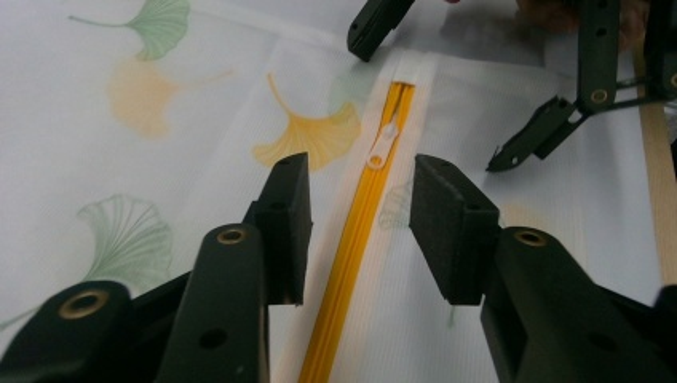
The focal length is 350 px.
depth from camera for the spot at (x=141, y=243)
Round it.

Along the camera's viewing axis, the spot at (x=141, y=243) is 14 cm out.

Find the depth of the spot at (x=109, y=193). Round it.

The spot at (x=109, y=193) sits 15 cm from the camera.

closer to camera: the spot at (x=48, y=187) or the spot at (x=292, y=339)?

Of the two, the spot at (x=48, y=187) and the spot at (x=292, y=339), the one nearest the camera is the spot at (x=292, y=339).

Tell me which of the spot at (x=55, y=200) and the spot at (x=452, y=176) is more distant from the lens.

Of the pair the spot at (x=55, y=200) and the spot at (x=452, y=176), the one farther out is the spot at (x=55, y=200).

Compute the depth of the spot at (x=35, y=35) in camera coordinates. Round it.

From where the picture was taken, the spot at (x=35, y=35) is about 18 cm away.

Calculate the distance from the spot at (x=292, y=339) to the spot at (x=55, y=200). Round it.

The direct distance between the spot at (x=292, y=339) and the spot at (x=55, y=200) works out to 12 cm.

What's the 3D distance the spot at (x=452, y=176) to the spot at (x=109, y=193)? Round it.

In the real scene, the spot at (x=452, y=176) and the spot at (x=109, y=193) are separated by 14 cm, point to point.

